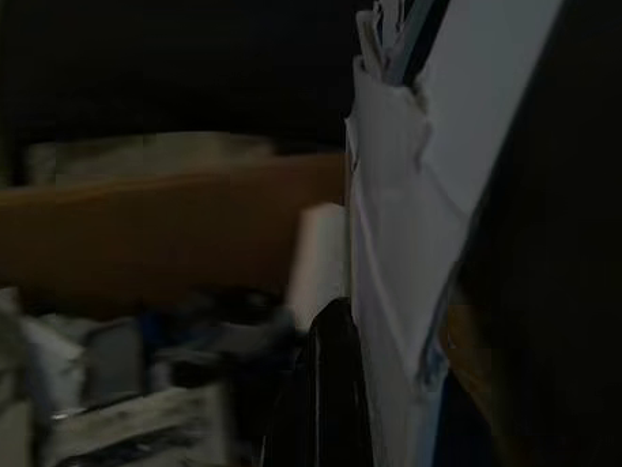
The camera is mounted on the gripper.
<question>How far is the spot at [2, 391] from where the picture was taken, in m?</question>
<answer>It's about 0.393 metres away.</answer>
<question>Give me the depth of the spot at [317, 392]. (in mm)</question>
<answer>Roughly 74 millimetres.</answer>
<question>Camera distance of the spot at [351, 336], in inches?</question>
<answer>Roughly 3.2 inches from the viewpoint.</answer>
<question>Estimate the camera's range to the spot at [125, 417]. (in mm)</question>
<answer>The depth is 362 millimetres.</answer>
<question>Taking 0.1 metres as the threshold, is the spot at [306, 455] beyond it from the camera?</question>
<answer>No</answer>
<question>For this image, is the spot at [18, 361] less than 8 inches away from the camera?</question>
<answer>No</answer>
